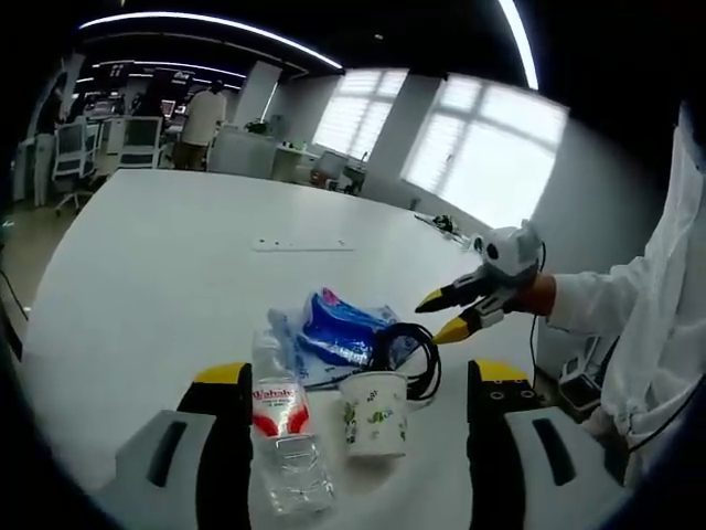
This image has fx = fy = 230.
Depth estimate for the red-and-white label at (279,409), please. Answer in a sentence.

The red-and-white label at (279,409) appears at a camera distance of 0.14 m.

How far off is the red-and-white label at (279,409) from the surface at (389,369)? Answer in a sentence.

The estimated distance from the red-and-white label at (279,409) to the surface at (389,369) is 0.16 m.

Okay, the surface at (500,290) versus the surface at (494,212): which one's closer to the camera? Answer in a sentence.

Out of the surface at (500,290) and the surface at (494,212), closest to the camera is the surface at (500,290).

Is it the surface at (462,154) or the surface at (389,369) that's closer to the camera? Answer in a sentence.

Of the surface at (389,369) and the surface at (462,154), the one nearer the lens is the surface at (389,369).

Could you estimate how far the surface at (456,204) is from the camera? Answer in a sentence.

Looking through the camera, the surface at (456,204) is about 2.47 m away.

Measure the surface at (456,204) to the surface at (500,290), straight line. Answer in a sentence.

Going straight from the surface at (456,204) to the surface at (500,290) covers 2.49 m.

